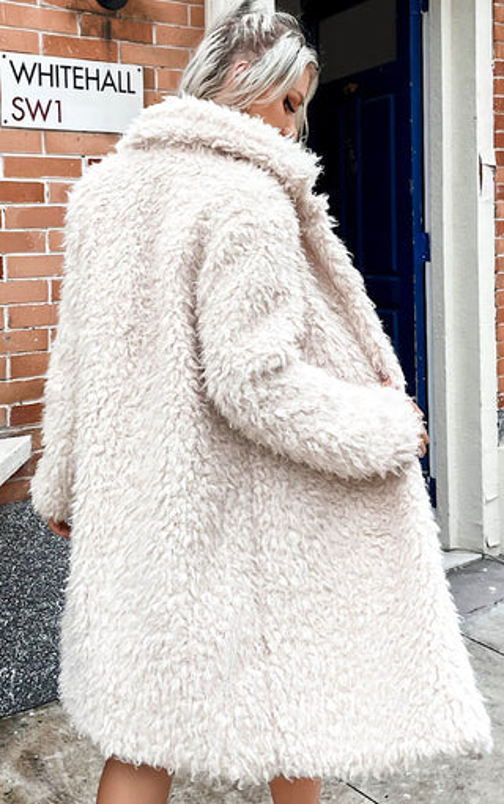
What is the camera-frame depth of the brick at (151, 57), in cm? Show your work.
Edge pixels: (119, 53), (190, 58)
True size parallel to the image plane ≈ 23.3 cm
Size in the image = sqrt((190 - 119)^2 + (58 - 53)^2) = 71 px
Focal length ≈ 930 px
Depth = focal length * true size / size in the image = 930 * 23.3 / 71 = 305.2 cm
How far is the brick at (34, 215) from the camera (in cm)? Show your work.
Edge pixels: (3, 217), (64, 216)
True size parallel to the image plane ≈ 18.8 cm
Size in the image = sqrt((64 - 3)^2 + (217 - 216)^2) = 61 px
Depth = focal length * true size / size in the image = 930 * 18.8 / 61 = 286.6 cm
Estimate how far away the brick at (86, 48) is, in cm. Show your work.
Edge pixels: (41, 45), (119, 52)
True size parallel to the image plane ≈ 24.4 cm
Size in the image = sqrt((119 - 41)^2 + (52 - 45)^2) = 78 px
Depth = focal length * true size / size in the image = 930 * 24.4 / 78 = 290.9 cm
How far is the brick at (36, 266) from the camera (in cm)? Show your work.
Edge pixels: (2, 266), (62, 265)
True size parallel to the image plane ≈ 18.4 cm
Size in the image = sqrt((62 - 2)^2 + (266 - 265)^2) = 60 px
Depth = focal length * true size / size in the image = 930 * 18.4 / 60 = 285.2 cm
